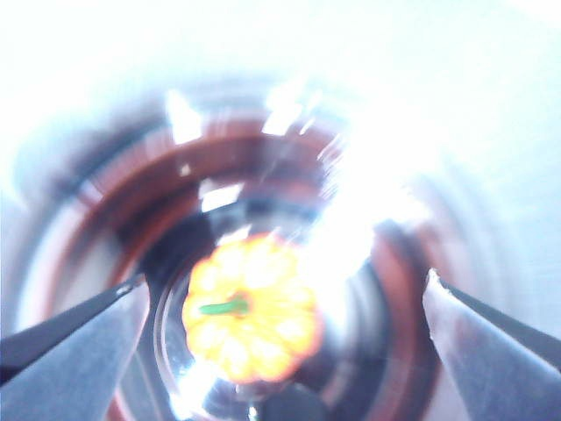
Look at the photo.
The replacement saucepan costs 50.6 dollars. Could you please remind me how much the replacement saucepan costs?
50.6 dollars
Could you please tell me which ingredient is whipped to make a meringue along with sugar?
Egg whites
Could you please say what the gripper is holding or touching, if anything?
The gripper's fingers are apart and do not appear to be holding anything.
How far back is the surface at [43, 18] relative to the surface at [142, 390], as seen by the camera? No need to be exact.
About 15 cm.
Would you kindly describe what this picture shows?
A bright, blurry view from above shows a small orange pumpkin with a green stem amid shiny, round, reflective surfaces, with a gripper finger on each side.
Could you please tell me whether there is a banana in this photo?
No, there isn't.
